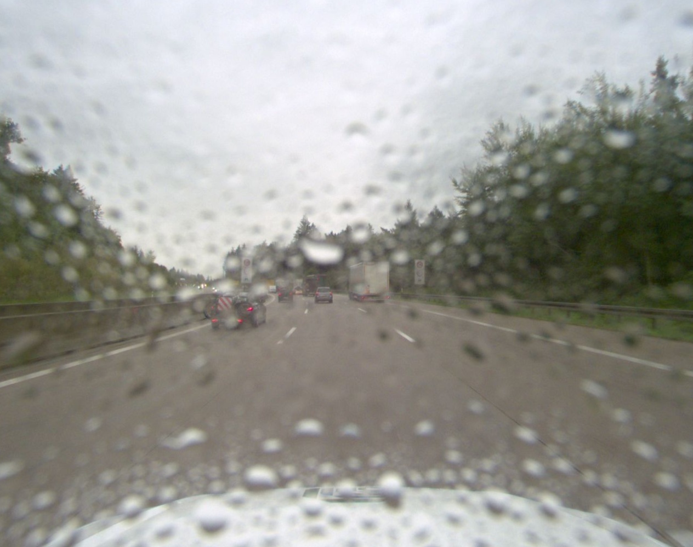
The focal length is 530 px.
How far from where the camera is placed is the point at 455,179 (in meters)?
49.6

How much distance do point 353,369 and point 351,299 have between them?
41.0m

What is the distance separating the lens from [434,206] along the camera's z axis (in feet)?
202

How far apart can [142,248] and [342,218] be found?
3414 centimetres

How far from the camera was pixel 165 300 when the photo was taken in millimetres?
17825

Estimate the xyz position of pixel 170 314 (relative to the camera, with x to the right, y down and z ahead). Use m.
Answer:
(-5.97, 1.36, 17.87)

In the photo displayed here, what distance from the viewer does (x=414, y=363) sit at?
10.5 meters

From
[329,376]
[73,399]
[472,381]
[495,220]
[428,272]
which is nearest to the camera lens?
[73,399]

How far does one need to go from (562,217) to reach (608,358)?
84.7 ft

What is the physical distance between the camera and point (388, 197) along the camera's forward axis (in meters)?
50.7

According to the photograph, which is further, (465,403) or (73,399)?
(73,399)

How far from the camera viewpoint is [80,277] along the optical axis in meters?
68.1

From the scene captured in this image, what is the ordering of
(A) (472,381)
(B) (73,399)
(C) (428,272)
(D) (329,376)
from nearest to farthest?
1. (B) (73,399)
2. (A) (472,381)
3. (D) (329,376)
4. (C) (428,272)

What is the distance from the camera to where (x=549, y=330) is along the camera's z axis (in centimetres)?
1770

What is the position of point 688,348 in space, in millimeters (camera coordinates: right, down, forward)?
(7845, 1711, 12275)

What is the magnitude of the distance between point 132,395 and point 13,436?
223 cm

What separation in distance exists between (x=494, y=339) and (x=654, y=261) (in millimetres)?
14642

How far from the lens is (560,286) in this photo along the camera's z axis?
32.3 metres

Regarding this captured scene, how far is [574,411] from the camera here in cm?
632

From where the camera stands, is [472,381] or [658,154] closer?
[472,381]

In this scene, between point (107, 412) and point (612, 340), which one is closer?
point (107, 412)

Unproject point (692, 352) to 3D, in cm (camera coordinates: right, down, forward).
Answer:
(749, 170, 1160)

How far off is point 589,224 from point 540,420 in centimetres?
2637
